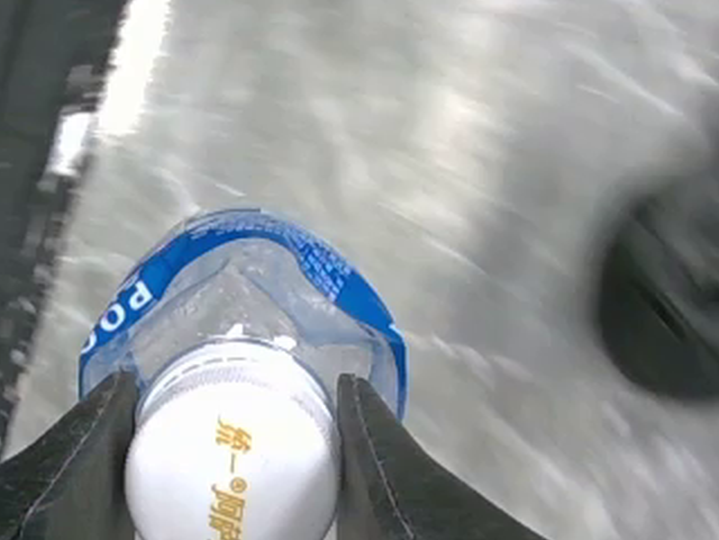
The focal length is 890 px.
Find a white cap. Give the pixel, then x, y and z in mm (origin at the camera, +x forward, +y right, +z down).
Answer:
(230, 478), at (116, -17, 28)

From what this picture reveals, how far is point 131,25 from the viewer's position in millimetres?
372

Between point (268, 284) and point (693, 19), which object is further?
point (693, 19)

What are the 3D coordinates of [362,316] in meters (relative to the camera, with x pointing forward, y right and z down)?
(0.174, 0.000, 0.009)

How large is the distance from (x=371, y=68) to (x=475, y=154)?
0.058 meters

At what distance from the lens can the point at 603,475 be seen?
0.404 metres

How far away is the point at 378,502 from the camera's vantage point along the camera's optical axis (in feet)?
0.303

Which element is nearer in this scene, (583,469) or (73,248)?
(73,248)

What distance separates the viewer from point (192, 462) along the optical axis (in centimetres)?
11.6

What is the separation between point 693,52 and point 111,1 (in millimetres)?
253

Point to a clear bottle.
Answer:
[252, 282]

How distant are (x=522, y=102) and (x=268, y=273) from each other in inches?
10.18

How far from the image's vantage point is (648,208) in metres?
0.399

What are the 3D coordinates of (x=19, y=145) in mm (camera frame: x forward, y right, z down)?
(366, -146, -53)

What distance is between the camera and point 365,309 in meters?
0.176

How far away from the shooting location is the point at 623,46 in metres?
0.399

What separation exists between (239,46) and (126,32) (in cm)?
4.8

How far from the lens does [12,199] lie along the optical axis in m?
0.367
